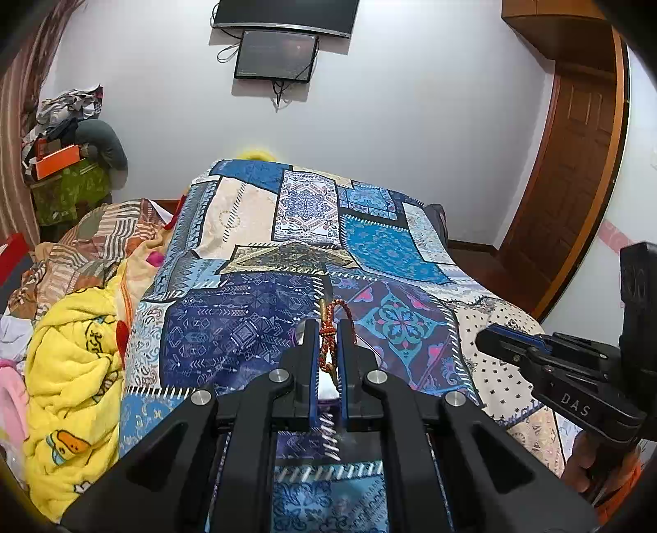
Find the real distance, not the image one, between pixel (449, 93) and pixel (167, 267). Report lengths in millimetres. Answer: 1730 mm.
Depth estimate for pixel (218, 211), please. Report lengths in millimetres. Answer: 539 mm.
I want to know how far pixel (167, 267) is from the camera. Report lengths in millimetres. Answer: 358 mm.
